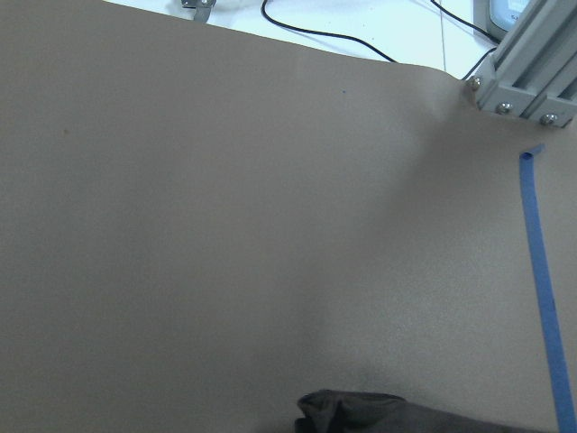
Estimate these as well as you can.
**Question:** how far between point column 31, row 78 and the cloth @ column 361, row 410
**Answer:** 261 mm

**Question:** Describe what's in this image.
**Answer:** A mostly bare grey-brown surface with dark fabric at the bottom edge, a strip of blue tape on the right, and a metal frame piece and black cables at the top.

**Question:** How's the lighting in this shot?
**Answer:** It's a bit dim over the main surface, with a much brighter area along the top.

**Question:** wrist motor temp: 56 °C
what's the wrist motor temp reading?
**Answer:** 56 °C

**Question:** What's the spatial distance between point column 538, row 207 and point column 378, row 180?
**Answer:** 103 mm

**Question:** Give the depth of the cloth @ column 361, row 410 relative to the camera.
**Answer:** 187 mm

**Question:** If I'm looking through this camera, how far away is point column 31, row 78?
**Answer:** 251 mm

